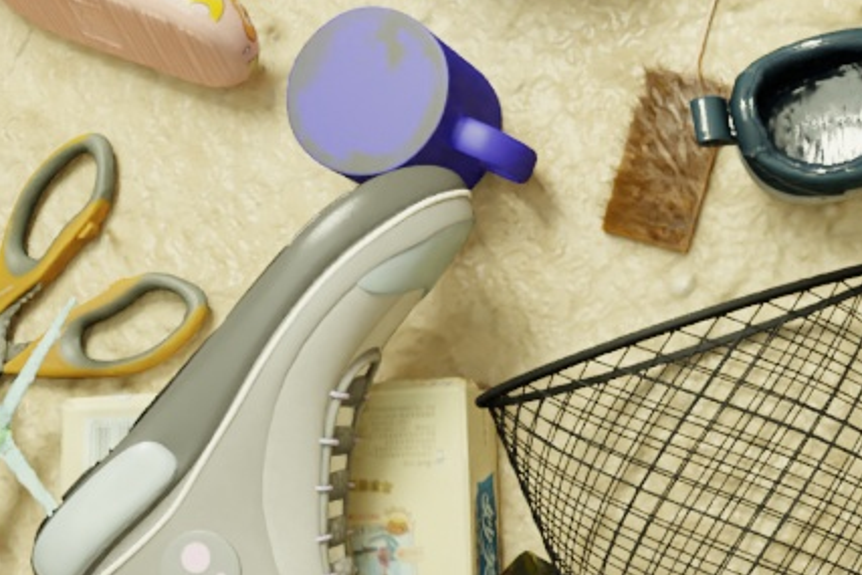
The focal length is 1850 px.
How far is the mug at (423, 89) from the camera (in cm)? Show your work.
Endpoints: (299, 52), (531, 176)
Real size: about 12.4 cm
Size in the image = sqrt((531 - 299)^2 + (176 - 52)^2) = 263 px
Depth = focal length * real size / size in the image = 1850 * 12.4 / 263 = 87.2 cm
